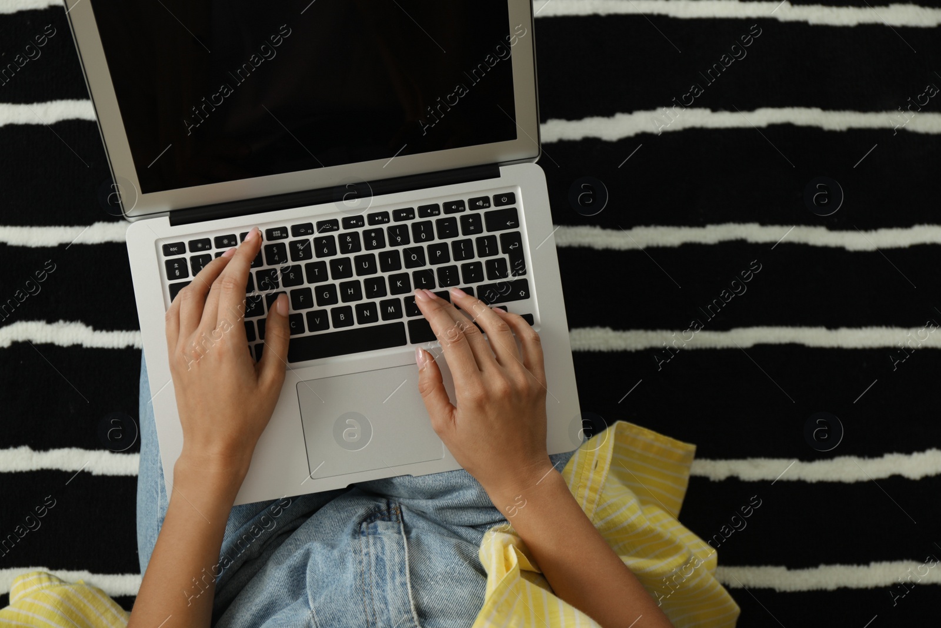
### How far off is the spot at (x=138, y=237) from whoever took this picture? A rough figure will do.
0.55 metres.

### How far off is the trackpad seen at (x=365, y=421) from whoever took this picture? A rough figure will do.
0.56 metres.

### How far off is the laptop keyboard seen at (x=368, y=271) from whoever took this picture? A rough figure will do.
0.56 metres.

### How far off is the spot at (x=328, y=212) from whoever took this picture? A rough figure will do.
0.56 metres.

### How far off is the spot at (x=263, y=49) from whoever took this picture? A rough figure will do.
0.51 metres.

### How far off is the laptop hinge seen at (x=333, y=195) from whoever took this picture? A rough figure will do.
0.56 metres.

